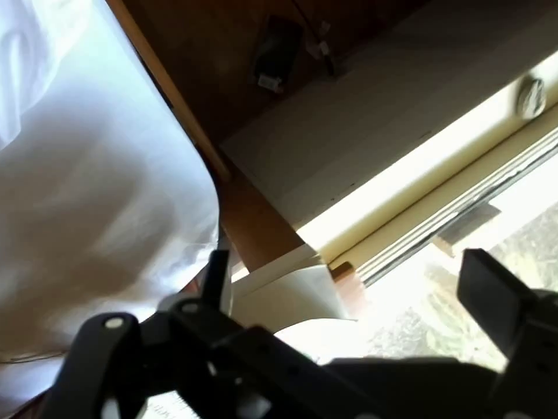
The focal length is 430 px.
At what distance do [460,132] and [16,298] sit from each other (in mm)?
620

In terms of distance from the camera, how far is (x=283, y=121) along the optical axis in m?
1.090

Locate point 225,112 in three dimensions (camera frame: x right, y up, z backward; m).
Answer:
(-0.156, 0.283, -1.235)

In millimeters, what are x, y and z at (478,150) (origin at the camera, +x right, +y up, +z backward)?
(313, 93, -681)

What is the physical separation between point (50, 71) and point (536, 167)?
0.672m

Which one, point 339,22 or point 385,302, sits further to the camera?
point 339,22

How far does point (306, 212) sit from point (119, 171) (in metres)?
0.318

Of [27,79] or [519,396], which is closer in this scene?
[519,396]

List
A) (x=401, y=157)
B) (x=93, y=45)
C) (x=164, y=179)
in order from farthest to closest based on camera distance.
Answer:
(x=401, y=157), (x=164, y=179), (x=93, y=45)

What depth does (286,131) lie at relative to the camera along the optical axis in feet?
3.336

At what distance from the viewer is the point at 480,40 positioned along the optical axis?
822 millimetres

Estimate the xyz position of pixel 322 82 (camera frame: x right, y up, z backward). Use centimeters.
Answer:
(11.8, 34.4, -116.1)

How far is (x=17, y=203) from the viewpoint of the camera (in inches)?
14.80

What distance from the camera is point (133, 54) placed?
1.444ft

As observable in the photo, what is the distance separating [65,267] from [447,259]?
0.532 metres

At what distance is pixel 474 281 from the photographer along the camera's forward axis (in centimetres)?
15.2

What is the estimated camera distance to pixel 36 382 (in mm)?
461

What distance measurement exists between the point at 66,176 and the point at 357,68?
0.877 metres

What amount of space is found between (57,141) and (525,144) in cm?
64.3

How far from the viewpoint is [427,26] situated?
106.7cm

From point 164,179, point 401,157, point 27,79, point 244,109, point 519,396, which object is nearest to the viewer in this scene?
point 519,396

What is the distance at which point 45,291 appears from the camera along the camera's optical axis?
41.7 cm

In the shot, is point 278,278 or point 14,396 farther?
point 14,396
